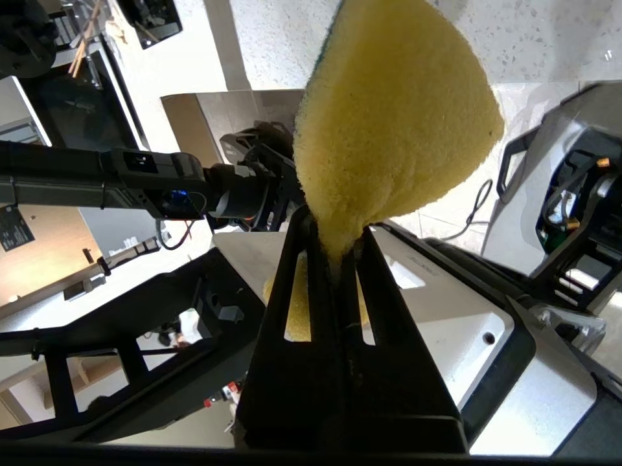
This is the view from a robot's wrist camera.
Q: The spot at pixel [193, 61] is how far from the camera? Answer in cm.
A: Approximately 71.3cm.
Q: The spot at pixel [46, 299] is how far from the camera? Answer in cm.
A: Approximately 309.9cm.
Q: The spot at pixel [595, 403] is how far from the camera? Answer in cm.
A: Approximately 33.6cm.
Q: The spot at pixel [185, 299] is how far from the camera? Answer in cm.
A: Approximately 32.1cm.
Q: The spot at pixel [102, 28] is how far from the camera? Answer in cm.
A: Approximately 109.0cm.
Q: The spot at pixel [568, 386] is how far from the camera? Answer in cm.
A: Approximately 34.6cm.
